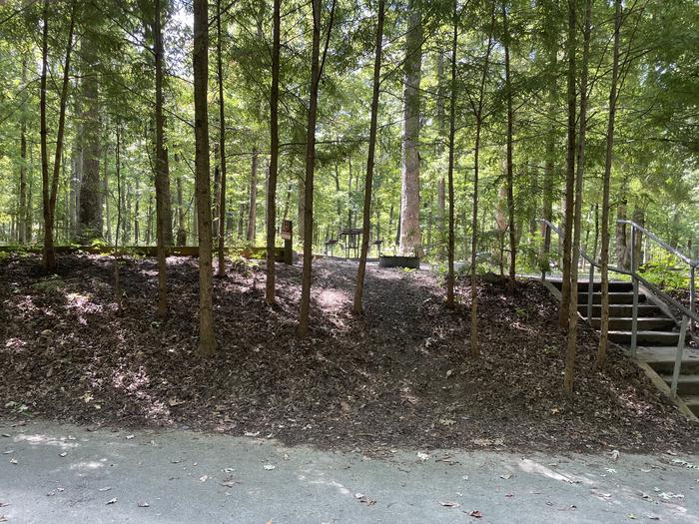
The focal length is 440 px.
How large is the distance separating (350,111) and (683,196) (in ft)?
25.0

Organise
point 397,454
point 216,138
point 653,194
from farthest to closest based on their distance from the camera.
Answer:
1. point 653,194
2. point 216,138
3. point 397,454

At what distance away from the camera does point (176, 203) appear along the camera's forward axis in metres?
20.9

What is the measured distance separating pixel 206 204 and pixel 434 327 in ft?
11.6

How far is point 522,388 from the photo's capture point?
16.5 ft

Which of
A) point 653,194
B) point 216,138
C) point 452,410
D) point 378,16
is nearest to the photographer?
point 452,410

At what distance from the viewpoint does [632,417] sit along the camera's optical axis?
15.2ft

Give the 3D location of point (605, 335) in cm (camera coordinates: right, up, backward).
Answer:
(305, -88, -523)

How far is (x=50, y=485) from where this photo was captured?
9.87 feet

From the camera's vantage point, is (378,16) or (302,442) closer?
(302,442)

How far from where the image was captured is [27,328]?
5473mm

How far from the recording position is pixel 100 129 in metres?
6.82

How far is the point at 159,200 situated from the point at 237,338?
2.11 m

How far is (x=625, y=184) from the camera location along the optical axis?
8445 millimetres

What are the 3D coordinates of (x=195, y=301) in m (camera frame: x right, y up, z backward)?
(-2.24, -0.58, -6.38)

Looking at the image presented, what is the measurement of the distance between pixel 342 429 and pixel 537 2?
528cm

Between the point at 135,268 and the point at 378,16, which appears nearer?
the point at 378,16

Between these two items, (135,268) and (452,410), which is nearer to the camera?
(452,410)

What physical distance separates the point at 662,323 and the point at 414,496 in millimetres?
5410

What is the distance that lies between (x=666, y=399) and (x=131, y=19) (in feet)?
26.3

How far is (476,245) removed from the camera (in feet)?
19.6

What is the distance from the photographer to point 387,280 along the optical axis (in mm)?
8211

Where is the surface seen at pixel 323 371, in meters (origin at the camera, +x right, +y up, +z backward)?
(-0.32, -1.31, -5.22)
